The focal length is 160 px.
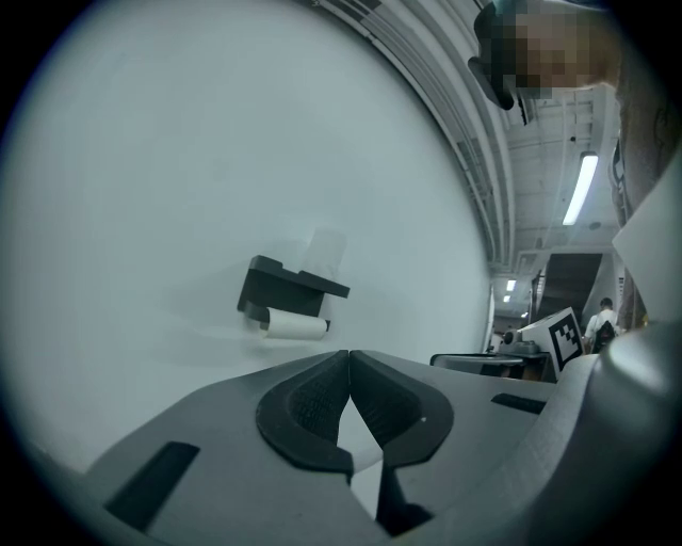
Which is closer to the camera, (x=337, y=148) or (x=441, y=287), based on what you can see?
(x=337, y=148)

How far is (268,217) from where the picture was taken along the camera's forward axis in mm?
281

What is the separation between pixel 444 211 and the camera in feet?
2.88

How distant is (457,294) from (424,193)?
84.0cm

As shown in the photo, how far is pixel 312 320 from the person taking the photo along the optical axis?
0.836ft

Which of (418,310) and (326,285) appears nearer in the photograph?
(326,285)

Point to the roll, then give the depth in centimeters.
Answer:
(294,326), 22.2 centimeters

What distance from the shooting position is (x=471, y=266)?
144.0 centimetres

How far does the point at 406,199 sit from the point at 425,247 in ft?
0.79

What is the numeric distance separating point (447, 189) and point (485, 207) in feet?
4.32

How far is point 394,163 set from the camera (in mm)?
540

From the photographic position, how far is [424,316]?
2.326 feet

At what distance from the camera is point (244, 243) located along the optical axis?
257 mm

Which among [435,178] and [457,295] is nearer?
[435,178]

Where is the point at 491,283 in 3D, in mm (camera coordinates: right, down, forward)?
(4135, 298, 3535)

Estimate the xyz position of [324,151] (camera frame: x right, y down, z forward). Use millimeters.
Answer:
(-47, -304, 348)

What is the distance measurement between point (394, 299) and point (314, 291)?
1.036 feet

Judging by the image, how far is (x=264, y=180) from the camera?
270mm
